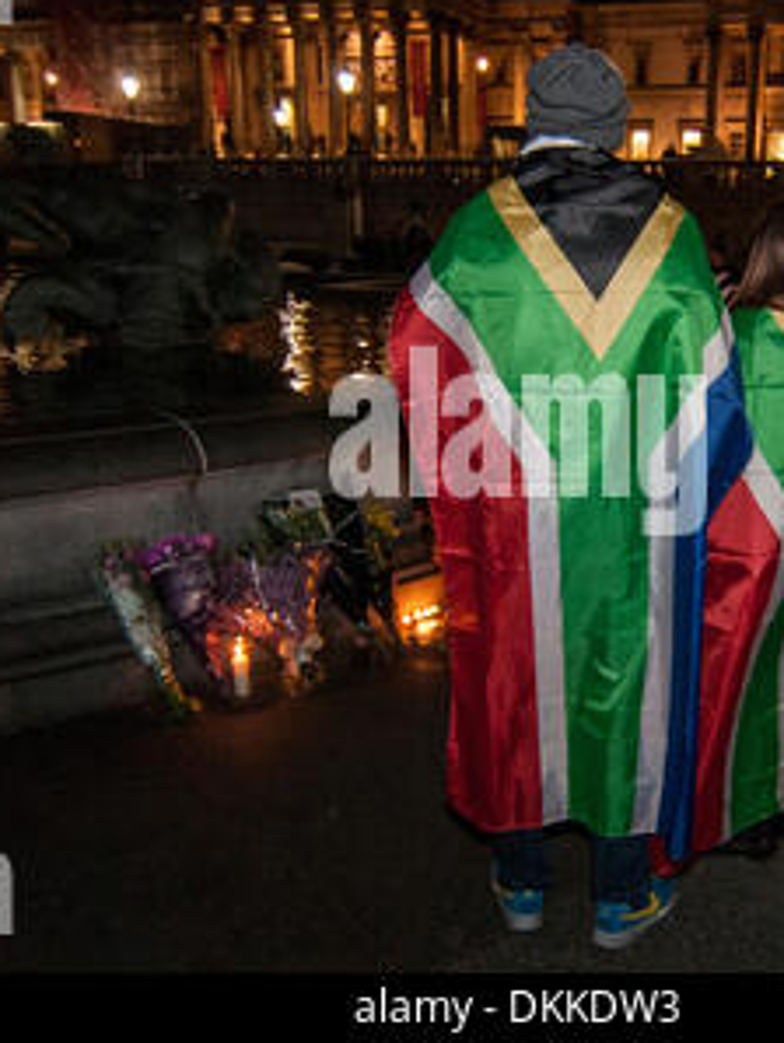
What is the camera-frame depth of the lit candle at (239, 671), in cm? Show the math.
Opposite edges: (238, 636), (242, 698)
True size across the view ≈ 25.6 cm
Apparent size = sqrt((242 - 238)^2 + (698 - 636)^2) = 62 px
Focal length ≈ 990 px
Depth = focal length * true size / apparent size = 990 * 25.6 / 62 = 408.8 cm
